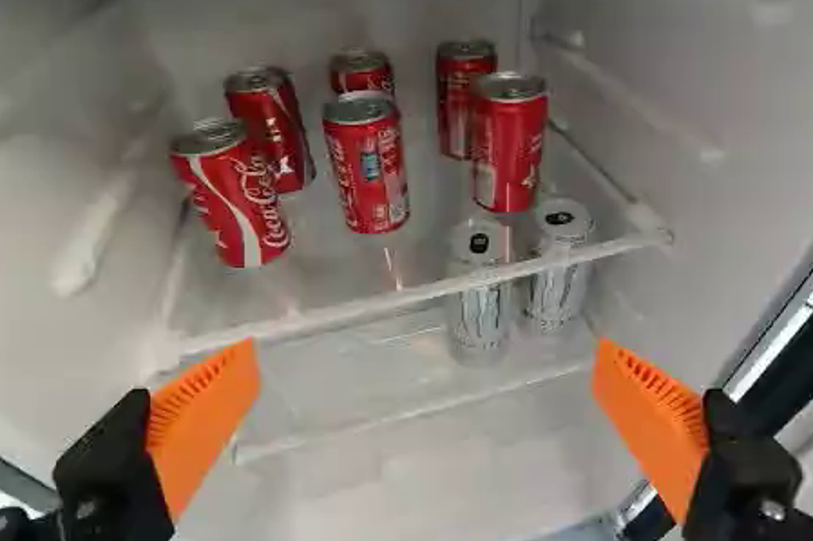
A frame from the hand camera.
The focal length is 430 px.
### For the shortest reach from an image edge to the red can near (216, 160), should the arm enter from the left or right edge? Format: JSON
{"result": "left"}

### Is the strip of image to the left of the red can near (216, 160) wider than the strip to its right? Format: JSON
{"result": "no"}

